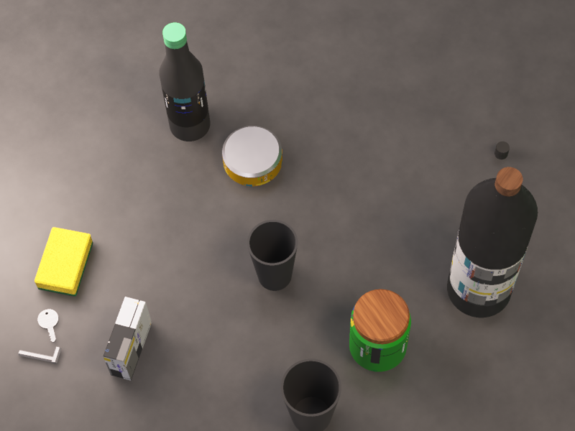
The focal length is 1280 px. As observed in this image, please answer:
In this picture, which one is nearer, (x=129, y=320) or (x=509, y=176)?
(x=509, y=176)

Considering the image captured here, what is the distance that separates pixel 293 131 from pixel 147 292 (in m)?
0.324

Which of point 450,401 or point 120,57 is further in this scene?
point 120,57

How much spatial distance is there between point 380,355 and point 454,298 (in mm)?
151

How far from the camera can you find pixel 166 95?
5.802 ft

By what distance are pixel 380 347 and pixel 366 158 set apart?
1.111ft

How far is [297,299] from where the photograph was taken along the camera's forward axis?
5.726ft

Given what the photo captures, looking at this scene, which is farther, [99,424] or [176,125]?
[176,125]

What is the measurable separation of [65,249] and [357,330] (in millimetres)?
429

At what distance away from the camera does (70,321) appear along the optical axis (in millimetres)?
1737

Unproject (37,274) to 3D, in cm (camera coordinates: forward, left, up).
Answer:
(174.2, 34.1, -8.0)

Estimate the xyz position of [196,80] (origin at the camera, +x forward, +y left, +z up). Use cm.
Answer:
(174.1, 12.4, 18.3)

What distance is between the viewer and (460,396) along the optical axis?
167.8cm

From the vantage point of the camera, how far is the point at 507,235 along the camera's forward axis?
1514 millimetres

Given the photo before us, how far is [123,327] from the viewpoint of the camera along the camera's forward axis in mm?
1655

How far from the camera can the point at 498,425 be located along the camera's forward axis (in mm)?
1658

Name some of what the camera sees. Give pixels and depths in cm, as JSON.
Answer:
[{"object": "cap", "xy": [502, 150], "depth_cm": 182.2}, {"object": "sponge", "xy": [64, 261], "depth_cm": 174.9}]

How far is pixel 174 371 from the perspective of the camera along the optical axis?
5.582ft
